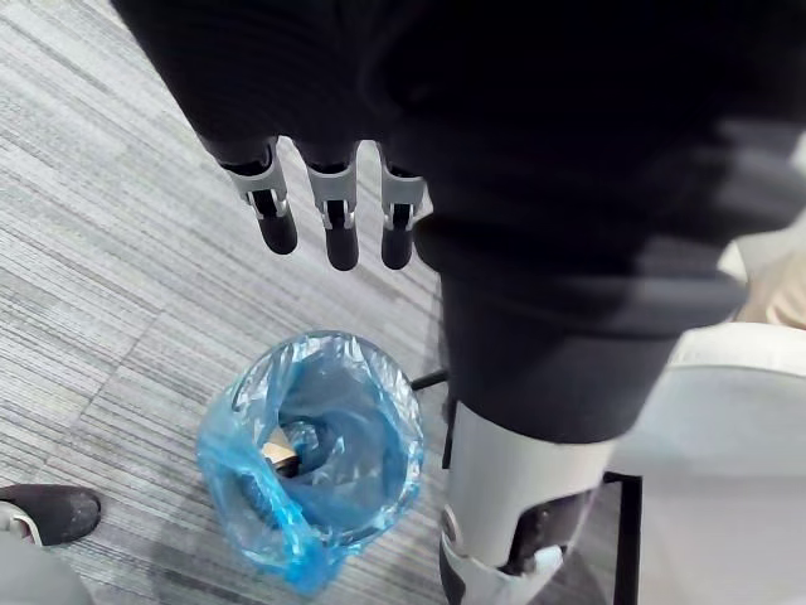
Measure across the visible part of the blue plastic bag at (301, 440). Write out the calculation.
True size: about 22.1 cm
Endpoints: (242, 376), (383, 530)
Size in the image = sqrt((383 - 242)^2 + (530 - 376)^2) = 209 px
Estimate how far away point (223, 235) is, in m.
0.643
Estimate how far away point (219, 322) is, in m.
0.601
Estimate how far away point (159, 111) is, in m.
0.648
